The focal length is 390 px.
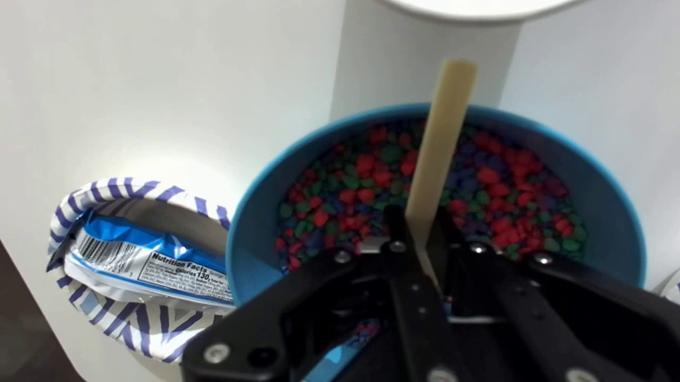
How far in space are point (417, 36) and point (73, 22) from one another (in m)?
0.17

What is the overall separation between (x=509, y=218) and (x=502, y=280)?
0.286 feet

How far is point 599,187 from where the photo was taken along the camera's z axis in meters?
0.14

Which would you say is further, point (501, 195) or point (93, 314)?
point (93, 314)

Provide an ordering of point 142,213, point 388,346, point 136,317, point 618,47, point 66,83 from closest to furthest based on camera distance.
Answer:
point 388,346
point 618,47
point 66,83
point 142,213
point 136,317

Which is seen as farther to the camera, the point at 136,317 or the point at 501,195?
the point at 136,317

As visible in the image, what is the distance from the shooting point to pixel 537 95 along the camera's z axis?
18.6cm

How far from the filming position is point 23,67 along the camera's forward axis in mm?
211

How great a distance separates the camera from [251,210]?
0.17m

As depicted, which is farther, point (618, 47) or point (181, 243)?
point (181, 243)

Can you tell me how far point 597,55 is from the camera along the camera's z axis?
17.4 centimetres

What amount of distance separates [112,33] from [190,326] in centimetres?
19.7

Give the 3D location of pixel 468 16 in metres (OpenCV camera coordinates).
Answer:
(0.023, -0.033, 0.072)

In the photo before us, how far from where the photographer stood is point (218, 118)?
21.2cm

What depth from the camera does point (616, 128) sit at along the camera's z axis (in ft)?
0.62

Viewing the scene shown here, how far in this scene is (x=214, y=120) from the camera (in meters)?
0.21

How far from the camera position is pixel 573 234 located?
17.3cm

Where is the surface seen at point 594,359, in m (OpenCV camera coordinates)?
(0.047, 0.031, 0.073)

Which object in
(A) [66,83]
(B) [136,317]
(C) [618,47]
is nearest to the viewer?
(C) [618,47]

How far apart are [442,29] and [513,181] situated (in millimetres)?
76

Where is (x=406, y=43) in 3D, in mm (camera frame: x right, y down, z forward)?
(30, -70, 182)

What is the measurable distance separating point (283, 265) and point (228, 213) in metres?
0.04

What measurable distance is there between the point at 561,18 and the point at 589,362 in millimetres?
152
